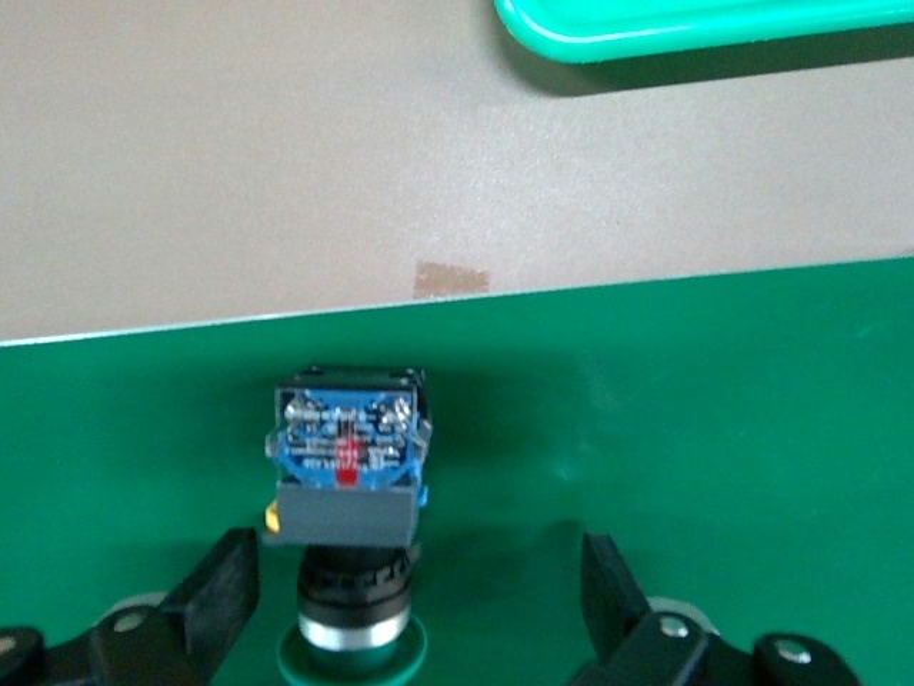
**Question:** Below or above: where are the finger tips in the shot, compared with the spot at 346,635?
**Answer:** above

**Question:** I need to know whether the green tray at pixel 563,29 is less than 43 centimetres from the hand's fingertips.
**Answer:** yes

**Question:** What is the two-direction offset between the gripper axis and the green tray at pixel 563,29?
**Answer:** 4.6 centimetres to the right, then 16.4 centimetres up

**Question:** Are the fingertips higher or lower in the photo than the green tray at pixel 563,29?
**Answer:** lower

